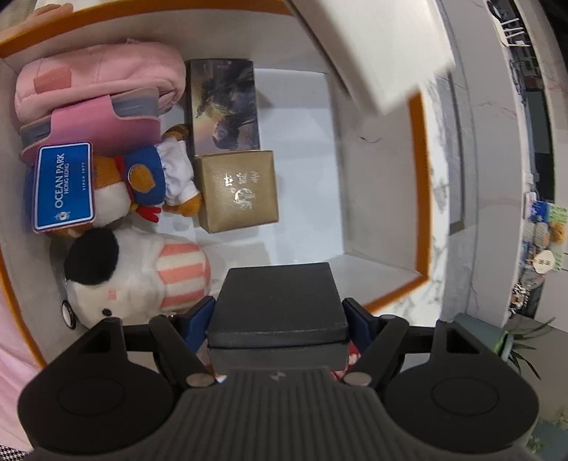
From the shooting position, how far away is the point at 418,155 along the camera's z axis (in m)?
0.209

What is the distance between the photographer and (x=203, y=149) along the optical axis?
0.679ft

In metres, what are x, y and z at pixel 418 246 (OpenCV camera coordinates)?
(0.128, 0.014, 0.231)

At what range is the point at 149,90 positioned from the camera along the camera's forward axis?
0.472ft

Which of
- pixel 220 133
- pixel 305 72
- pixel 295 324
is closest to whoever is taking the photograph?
pixel 295 324

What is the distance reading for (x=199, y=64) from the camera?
0.623 ft

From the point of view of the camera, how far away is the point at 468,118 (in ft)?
3.716

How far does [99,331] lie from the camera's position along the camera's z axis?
0.068 meters

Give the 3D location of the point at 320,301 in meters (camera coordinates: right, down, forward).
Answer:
(0.017, 0.033, 0.120)

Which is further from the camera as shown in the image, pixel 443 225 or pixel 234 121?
pixel 443 225

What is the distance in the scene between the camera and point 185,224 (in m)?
0.241

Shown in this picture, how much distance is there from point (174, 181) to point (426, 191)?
0.701 feet

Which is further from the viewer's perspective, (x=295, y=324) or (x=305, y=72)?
(x=305, y=72)

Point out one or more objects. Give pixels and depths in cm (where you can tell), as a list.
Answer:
- black square box [279,301]: 12.1 cm
- gold box [238,191]: 21.3 cm
- pink pouch [98,84]: 11.8 cm
- blue Ocean Park tag [65,186]
- storage box [419,176]: 21.4 cm
- white plush [134,280]

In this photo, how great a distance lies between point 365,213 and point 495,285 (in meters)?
1.529

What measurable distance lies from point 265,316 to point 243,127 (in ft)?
0.572

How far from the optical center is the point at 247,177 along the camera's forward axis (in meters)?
0.215

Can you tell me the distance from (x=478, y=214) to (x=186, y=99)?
1637mm
